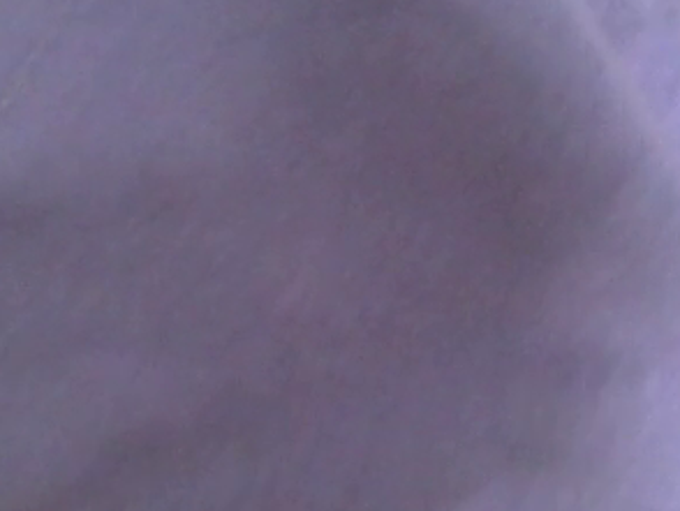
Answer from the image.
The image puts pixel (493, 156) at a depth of 12.1 cm.
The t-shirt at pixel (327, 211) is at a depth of 11.4 cm.
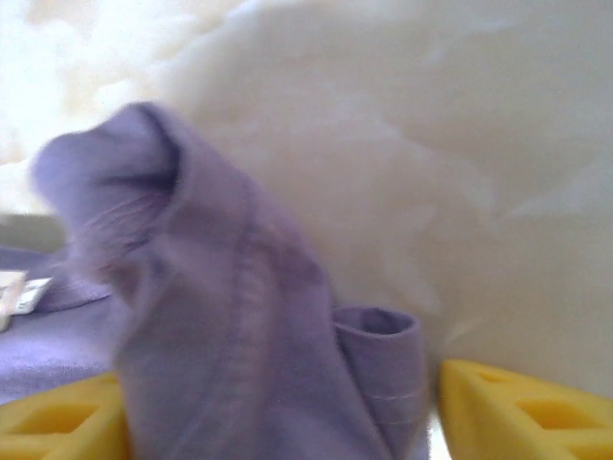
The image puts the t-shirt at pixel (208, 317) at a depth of 7.2 cm.
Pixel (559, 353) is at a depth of 8.3 cm.
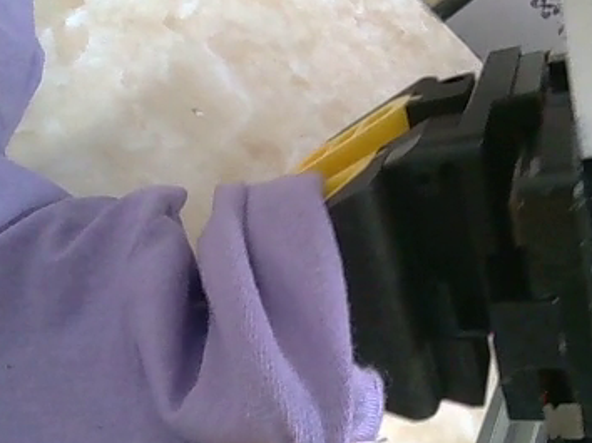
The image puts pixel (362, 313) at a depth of 13.4 cm.
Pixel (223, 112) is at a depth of 33.4 cm.
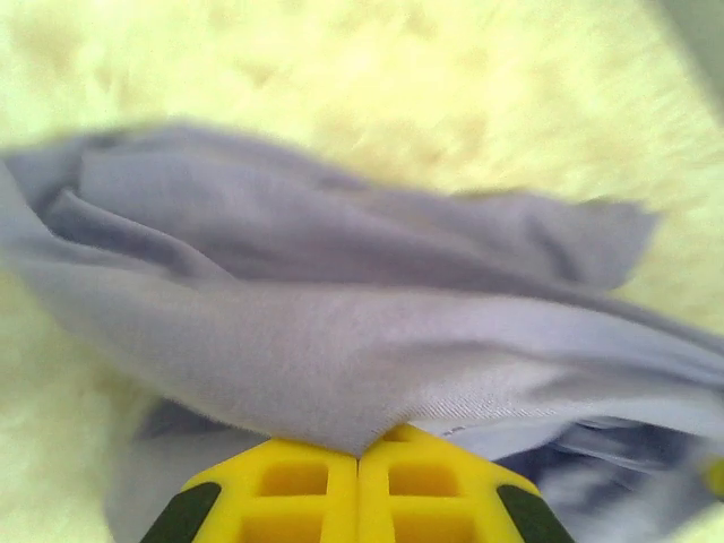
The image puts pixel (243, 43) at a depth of 32.1 cm.
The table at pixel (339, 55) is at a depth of 34.5 cm.
